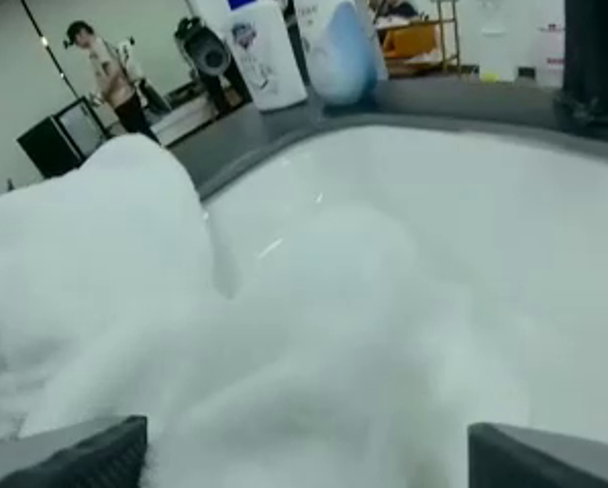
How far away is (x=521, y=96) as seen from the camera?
21.0 cm

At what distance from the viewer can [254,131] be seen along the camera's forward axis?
1.057ft

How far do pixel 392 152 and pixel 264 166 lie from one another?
107 mm

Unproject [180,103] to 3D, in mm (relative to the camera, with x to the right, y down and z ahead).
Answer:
(-1550, -1810, 3649)

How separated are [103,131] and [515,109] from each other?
3550 millimetres

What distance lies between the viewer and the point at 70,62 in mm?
2689

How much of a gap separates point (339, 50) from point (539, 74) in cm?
302.7

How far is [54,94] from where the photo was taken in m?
2.727

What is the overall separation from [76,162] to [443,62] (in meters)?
3.129

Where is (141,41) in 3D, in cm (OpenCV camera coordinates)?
(-192.1, -246.9, 317.1)

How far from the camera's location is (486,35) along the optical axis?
2216mm

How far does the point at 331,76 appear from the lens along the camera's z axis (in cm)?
26.8

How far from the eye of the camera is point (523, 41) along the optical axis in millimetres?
2140

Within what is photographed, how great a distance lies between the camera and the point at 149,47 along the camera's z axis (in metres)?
3.255

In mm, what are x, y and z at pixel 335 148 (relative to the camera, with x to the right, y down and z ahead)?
(26, -79, 251)

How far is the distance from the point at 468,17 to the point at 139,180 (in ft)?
10.610

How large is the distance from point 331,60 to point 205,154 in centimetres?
15.8

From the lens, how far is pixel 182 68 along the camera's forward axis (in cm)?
360.2
